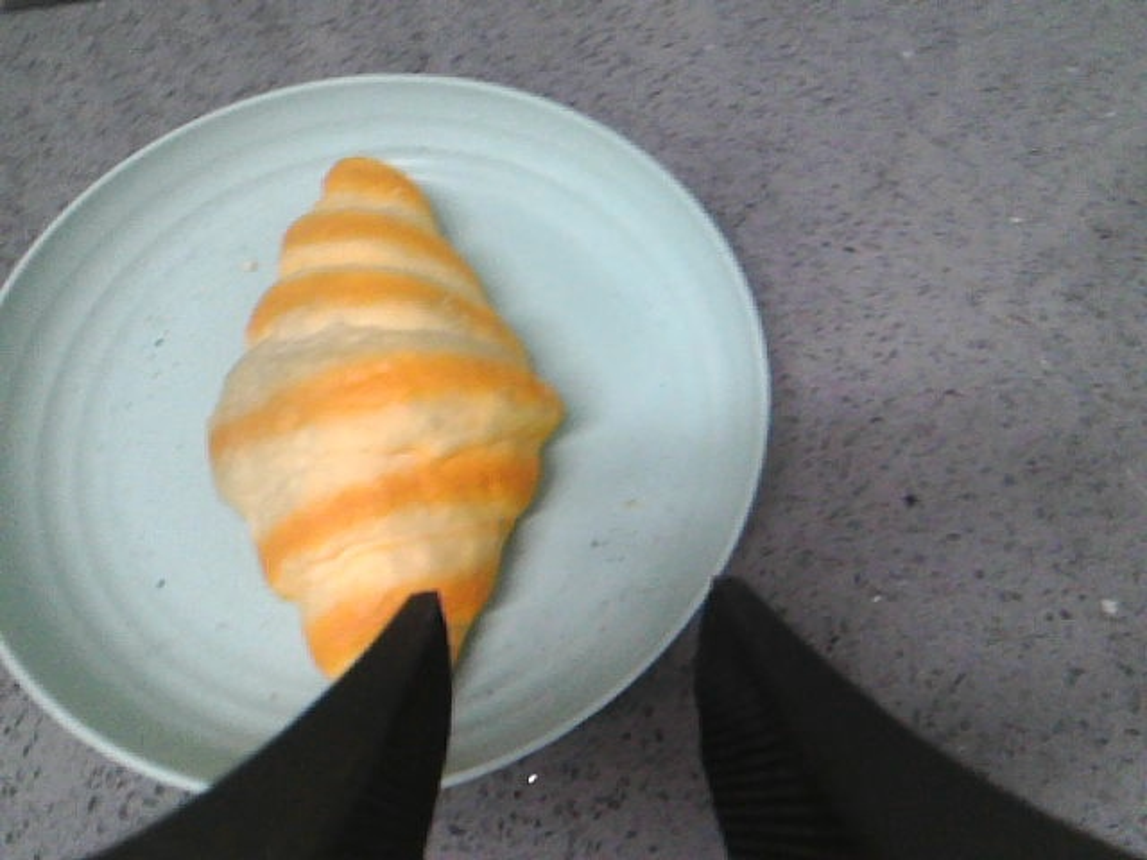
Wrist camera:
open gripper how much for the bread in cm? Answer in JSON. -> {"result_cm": 7.9}
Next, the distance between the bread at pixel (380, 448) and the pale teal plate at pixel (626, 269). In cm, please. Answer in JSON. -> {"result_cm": 10.5}
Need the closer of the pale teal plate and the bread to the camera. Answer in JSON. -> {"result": "bread"}
